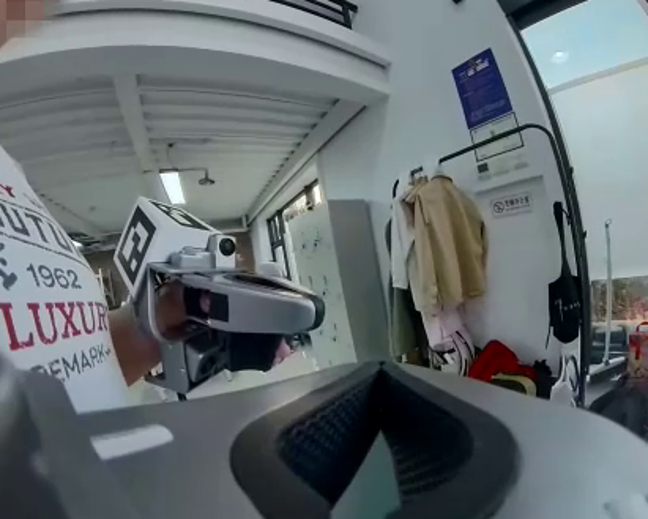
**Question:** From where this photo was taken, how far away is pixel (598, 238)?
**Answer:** 82.2 cm

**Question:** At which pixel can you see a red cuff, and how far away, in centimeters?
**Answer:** not in frame

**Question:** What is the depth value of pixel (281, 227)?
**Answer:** 530.3 cm

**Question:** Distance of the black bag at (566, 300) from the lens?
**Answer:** 66.5 cm

